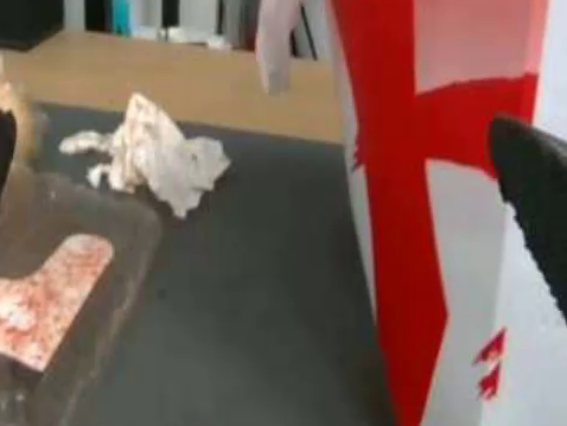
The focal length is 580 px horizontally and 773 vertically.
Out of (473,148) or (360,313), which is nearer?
(473,148)

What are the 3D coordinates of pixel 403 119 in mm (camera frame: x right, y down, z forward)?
(55, -34, 279)

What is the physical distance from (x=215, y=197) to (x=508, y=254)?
0.942 ft

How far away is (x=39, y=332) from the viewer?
1.082 ft

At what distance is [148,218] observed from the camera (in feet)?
1.452

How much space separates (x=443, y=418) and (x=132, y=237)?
23.6cm

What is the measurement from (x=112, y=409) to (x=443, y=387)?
0.170 metres

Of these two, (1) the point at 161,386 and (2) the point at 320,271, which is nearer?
(1) the point at 161,386

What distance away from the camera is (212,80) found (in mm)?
729

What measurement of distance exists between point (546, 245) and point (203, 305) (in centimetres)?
29.6

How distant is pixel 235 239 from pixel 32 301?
0.529 feet

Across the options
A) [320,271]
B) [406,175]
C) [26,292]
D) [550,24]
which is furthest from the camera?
[320,271]

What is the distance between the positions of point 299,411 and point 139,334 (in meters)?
0.104

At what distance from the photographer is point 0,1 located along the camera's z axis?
71.4cm

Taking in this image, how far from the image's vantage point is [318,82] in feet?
2.488

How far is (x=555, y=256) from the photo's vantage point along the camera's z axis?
114 millimetres

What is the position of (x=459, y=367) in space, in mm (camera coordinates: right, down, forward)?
(77, 51, 278)

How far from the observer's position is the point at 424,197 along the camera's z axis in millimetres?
278

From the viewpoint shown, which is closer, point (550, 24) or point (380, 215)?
point (550, 24)

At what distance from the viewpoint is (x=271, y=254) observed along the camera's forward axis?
44.3 centimetres

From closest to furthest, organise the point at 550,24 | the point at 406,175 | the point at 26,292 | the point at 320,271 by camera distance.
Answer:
the point at 550,24
the point at 406,175
the point at 26,292
the point at 320,271

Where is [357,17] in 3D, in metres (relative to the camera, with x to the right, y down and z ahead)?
(0.036, -0.074, 0.290)

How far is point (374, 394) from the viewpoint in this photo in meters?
0.354
